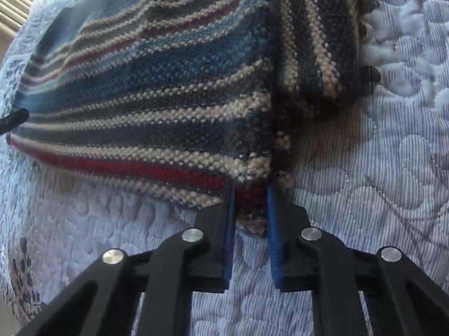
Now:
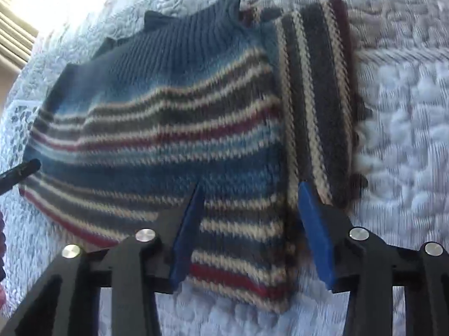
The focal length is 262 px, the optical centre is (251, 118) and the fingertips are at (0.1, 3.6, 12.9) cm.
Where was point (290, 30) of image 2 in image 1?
out of view
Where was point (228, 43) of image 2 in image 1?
out of view
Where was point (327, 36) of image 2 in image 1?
out of view
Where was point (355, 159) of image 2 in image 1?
[364, 49]
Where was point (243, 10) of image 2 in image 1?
out of view
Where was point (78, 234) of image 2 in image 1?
[56, 163]
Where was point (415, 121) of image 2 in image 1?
[427, 13]
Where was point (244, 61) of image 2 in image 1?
out of view
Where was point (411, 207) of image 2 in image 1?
[435, 105]
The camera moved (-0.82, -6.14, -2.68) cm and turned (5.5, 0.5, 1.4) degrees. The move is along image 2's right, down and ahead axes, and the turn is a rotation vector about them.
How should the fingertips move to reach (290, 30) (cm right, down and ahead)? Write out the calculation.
In image 1: out of view, so can't triangulate
Depth ≈ 21.3 cm
Right of the camera ≈ 3.3 cm
Down from the camera ≈ -7.5 cm
Offset = (right, down, depth) − fingertips = (3.3, -7.5, 21.3) − (0.1, 3.6, 12.9) = (3.2, -11.1, 8.4) cm
Between the fingers? no
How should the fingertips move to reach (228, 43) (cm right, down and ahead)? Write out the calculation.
In image 1: out of view, so can't triangulate
Depth ≈ 23.8 cm
Right of the camera ≈ -2.2 cm
Down from the camera ≈ -7.1 cm
Offset = (right, down, depth) − fingertips = (-2.2, -7.1, 23.8) − (0.1, 3.6, 12.9) = (-2.3, -10.7, 10.9) cm
Between the fingers? no
